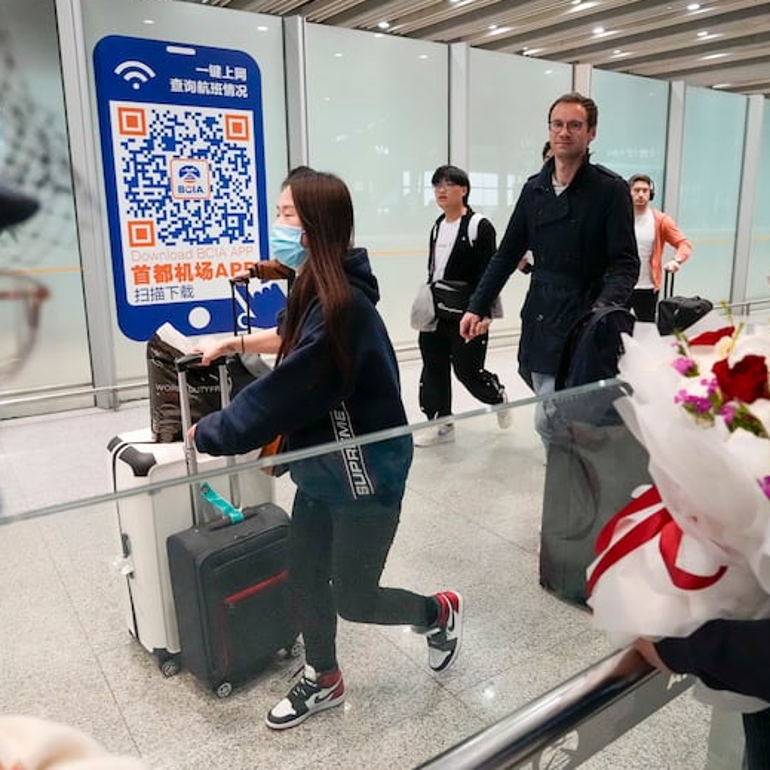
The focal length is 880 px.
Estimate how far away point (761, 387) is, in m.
1.409
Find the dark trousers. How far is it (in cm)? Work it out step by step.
Position in the image: (346, 571)
Opposite edges: (337, 503), (337, 666)
Apparent span = 666 - 503 = 163 px
Real span ≈ 45.9 cm
Depth = focal length × real span / apparent span = 880 × 45.9 / 163 = 247.8 cm
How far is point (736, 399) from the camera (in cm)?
140.4
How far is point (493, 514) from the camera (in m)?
2.990
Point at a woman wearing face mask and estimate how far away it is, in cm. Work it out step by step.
Position in the image: (333, 408)
Opposite edges: (310, 172), (341, 702)
Apparent span = √((341 - 310)² + (702 - 172)²) = 531 px
Real span ≈ 161.5 cm
Depth = focal length × real span / apparent span = 880 × 161.5 / 531 = 267.6 cm
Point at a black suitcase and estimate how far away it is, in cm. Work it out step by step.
Position in the image: (585, 487)
Opposite edges: (561, 598), (607, 387)
Apparent span = √((607 - 561)² + (598 - 387)²) = 216 px
Real span ≈ 74.5 cm
Depth = focal length × real span / apparent span = 880 × 74.5 / 216 = 303.5 cm
